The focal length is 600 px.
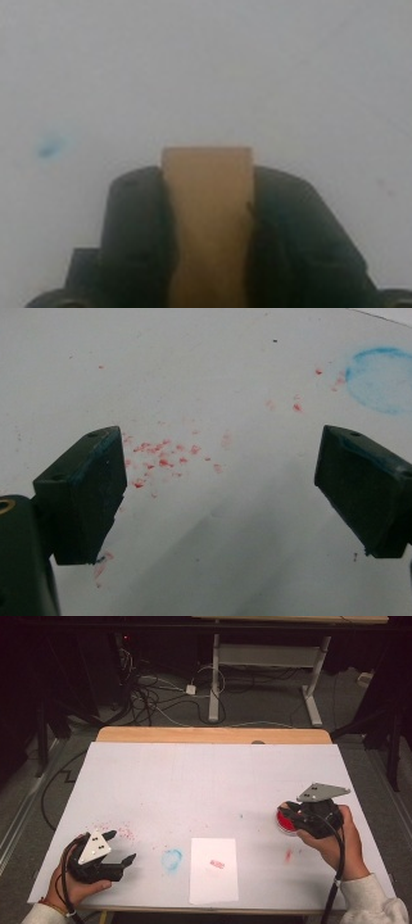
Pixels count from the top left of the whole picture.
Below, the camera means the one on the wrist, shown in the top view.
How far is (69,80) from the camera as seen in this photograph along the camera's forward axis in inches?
9.84

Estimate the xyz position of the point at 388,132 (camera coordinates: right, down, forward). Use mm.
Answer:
(80, -9, 269)

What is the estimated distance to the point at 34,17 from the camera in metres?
0.266

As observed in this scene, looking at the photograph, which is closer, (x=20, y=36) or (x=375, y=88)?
(x=20, y=36)

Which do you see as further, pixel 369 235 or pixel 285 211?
pixel 369 235

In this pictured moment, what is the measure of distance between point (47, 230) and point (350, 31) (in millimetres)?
180

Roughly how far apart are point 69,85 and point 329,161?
4.44 inches

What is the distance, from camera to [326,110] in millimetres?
269

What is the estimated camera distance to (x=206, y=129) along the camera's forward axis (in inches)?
9.83

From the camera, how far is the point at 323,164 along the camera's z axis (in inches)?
9.90

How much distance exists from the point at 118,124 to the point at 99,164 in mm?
22

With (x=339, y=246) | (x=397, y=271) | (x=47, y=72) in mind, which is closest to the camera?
(x=339, y=246)

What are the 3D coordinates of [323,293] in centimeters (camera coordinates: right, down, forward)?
(1.5, 1.8, 7.6)

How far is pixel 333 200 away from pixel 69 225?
10.6 centimetres

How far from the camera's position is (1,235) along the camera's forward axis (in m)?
0.204

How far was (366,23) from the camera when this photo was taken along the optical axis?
30.8cm

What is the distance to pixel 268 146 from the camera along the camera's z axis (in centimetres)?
25.1

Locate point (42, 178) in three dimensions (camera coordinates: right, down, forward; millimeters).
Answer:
(-62, 9, 220)

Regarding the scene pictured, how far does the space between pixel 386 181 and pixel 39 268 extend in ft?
0.476

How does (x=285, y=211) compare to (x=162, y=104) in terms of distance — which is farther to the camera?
(x=162, y=104)

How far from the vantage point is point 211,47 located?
276mm

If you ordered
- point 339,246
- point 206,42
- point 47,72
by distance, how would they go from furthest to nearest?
1. point 206,42
2. point 47,72
3. point 339,246
